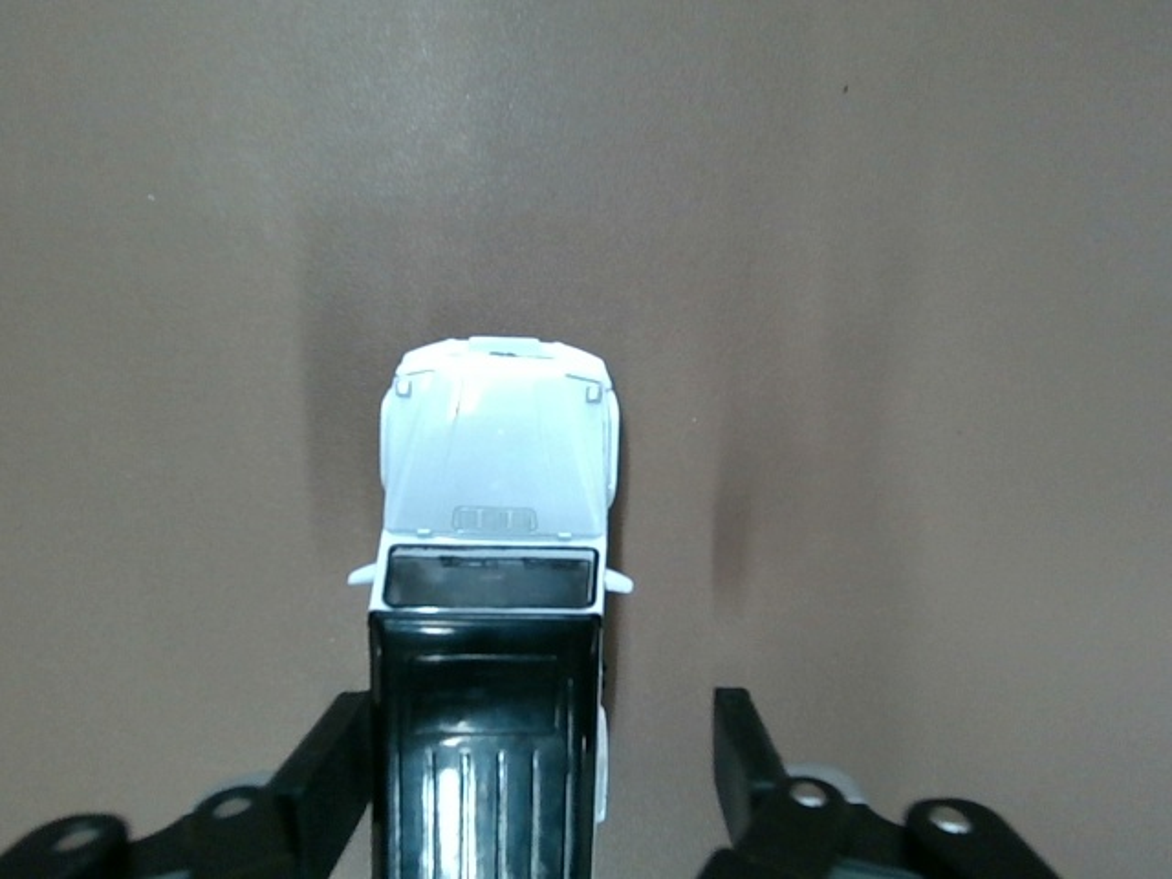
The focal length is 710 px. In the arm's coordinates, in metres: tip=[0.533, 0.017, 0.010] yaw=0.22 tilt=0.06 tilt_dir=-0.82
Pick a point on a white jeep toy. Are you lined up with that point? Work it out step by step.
White jeep toy: pixel (489, 531)
Where the gripper would land: (547, 715)
Offset right in the picture: about -0.010 m
Offset up in the picture: about 0.047 m
Picture right, in the arm's axes = (cos(yaw), sin(yaw)) = (cos(0.22), sin(0.22)) = (0.976, 0.218)
Picture up, in the arm's axes = (-sin(yaw), cos(yaw)) = (-0.218, 0.976)
Move = offset right * picture right + offset up * picture up = -0.010 * (0.976, 0.218) + 0.047 * (-0.218, 0.976) = (-0.020, 0.044) m
Goal = tip + move = (0.533, 0.017) + (-0.020, 0.044) = (0.513, 0.061) m
Length of the move = sqrt((-0.020)^2 + 0.044^2) = 0.048 m
Lined up (within 0.02 m)? 0.048 >= 0.02, so no
